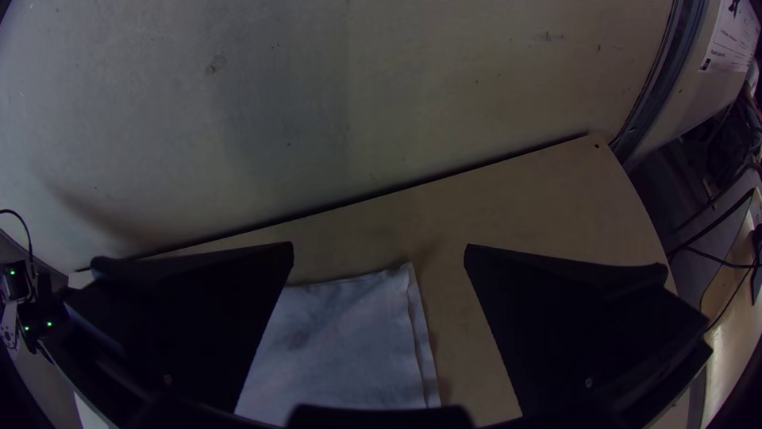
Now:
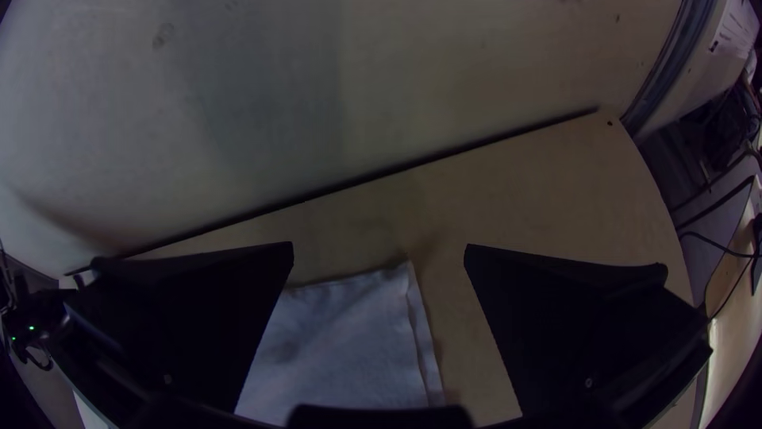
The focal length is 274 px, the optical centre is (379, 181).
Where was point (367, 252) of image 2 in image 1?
[374, 255]
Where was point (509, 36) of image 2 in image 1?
[497, 73]
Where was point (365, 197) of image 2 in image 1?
[374, 209]
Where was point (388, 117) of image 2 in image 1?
[396, 141]
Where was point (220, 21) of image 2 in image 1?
[263, 57]
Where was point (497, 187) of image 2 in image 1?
[488, 203]
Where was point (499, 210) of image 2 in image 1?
[490, 222]
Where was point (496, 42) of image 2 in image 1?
[486, 78]
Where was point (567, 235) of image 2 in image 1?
[552, 244]
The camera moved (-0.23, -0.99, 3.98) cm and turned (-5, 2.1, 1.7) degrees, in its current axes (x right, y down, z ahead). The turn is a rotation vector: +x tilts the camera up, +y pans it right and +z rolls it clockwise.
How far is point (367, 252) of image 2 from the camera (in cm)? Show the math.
Match in image 1: (374, 255)
Lens distortion: small
Corrected for the turn = (374, 255) rotated by (5, -2.1, -1.7) degrees = (366, 230)
Disparity in y = 230 − 252 = -22 px
Pixels from centre = 230 − 181 = 49 px
Depth = (focal length × move down − pixels from centre × move ahead) / disparity = (274 × (-0.99) − 49 × 3.98) / (-22) = (-271.26 − 195.02) / (-22) = -466.28 / (-22) = 21.2 cm
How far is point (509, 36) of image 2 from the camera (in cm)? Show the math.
Match in image 1: (497, 73)
Lens distortion: too large to triangulate
Depth ≈ 15.5 cm
